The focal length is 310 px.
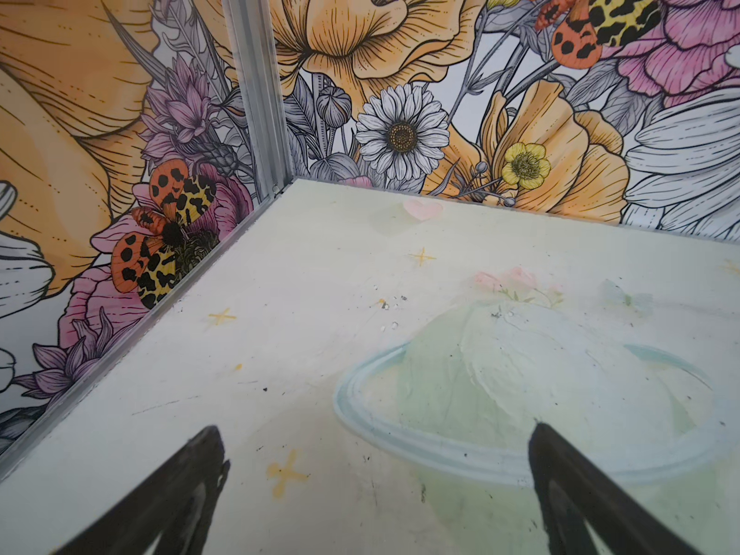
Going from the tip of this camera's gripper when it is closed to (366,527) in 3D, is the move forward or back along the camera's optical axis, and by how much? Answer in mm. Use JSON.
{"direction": "forward", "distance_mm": 71}

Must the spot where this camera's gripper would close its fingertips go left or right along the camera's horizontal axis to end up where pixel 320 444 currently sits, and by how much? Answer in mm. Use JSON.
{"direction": "left", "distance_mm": 33}

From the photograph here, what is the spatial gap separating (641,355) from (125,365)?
0.393 meters

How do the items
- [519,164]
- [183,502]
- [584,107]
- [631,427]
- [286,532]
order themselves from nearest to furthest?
[183,502], [286,532], [631,427], [584,107], [519,164]

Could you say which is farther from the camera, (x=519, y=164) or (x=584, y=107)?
(x=519, y=164)

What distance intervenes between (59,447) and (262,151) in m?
0.378

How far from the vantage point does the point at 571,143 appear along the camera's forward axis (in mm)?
366

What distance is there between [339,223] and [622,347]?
0.968 feet

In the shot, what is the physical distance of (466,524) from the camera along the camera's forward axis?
6.57 inches

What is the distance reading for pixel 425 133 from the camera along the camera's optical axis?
41.4 cm

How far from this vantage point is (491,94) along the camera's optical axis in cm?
36.3

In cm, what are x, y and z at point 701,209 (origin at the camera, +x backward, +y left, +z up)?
(-36.4, -40.4, 7.8)

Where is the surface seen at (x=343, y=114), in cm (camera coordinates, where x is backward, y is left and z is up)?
(-43.1, 3.6, 21.4)

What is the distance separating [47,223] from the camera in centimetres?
23.5

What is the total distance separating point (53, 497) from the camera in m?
0.178

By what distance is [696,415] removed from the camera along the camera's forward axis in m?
0.206

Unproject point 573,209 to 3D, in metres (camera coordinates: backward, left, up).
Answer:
(-0.411, -0.276, 0.087)

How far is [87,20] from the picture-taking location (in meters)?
0.233

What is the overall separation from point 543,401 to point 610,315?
4.63 inches

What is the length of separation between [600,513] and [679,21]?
427 millimetres

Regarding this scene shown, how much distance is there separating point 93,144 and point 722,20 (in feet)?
1.845

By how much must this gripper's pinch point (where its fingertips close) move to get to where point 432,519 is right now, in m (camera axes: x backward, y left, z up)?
(-0.073, -0.031, -0.072)

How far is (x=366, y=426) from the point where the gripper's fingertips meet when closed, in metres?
0.116

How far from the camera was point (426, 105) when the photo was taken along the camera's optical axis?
0.392 meters

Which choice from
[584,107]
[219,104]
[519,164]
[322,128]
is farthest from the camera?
[322,128]

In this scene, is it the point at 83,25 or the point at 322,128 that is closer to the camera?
the point at 83,25

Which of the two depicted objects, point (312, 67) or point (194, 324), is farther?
point (312, 67)
